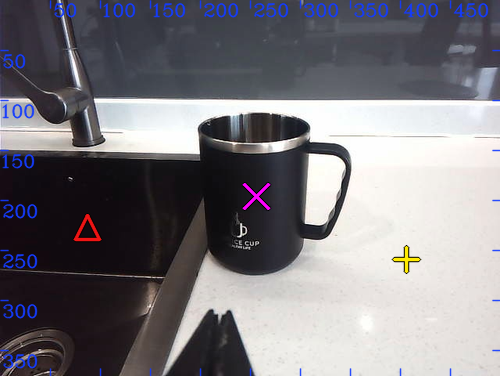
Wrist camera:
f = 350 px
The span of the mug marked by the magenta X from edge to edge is 4.1 in.
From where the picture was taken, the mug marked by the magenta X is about 9.5 in away.
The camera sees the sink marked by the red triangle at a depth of 21.3 in.
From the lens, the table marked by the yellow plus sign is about 11.6 in away.
